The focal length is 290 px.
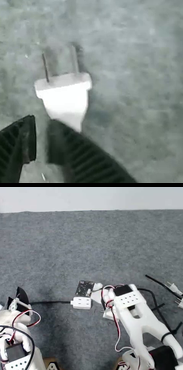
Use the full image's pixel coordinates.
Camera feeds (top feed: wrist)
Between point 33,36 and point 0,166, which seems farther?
point 33,36

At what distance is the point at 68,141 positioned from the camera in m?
0.113

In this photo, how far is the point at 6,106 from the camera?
0.137 m

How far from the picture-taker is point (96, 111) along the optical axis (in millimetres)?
146

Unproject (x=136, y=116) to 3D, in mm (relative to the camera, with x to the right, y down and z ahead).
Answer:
(22, 13, 152)

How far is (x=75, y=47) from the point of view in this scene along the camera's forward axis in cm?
13.1

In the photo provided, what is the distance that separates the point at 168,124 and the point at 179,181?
0.127 feet

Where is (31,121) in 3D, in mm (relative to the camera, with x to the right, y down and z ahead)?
(-25, 12, 121)

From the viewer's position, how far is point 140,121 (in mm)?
153

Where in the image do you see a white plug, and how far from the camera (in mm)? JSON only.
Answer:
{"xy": [63, 90], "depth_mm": 131}

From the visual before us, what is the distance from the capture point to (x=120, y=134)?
154 mm

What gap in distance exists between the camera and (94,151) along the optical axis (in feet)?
0.357

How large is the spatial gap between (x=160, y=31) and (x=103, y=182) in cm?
7.3

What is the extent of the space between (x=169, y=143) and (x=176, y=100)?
25mm

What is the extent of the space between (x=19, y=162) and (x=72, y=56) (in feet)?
0.170

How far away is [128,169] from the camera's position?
6.47 inches

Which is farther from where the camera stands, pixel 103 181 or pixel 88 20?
pixel 88 20

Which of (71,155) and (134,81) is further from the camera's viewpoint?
(134,81)
